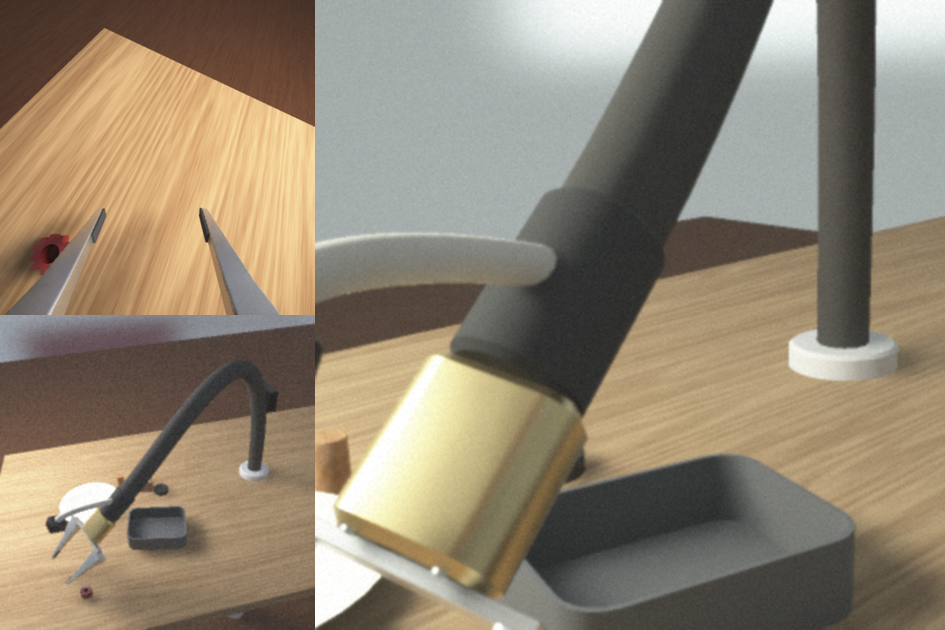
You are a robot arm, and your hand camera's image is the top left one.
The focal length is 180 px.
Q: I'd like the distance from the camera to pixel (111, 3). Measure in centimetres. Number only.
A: 160.3
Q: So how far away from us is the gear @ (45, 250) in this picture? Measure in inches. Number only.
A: 5.5
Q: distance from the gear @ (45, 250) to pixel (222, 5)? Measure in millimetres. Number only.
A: 2617
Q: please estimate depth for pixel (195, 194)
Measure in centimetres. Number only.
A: 18.8
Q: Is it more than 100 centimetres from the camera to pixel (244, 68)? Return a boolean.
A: true
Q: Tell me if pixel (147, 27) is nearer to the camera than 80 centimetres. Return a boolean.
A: false
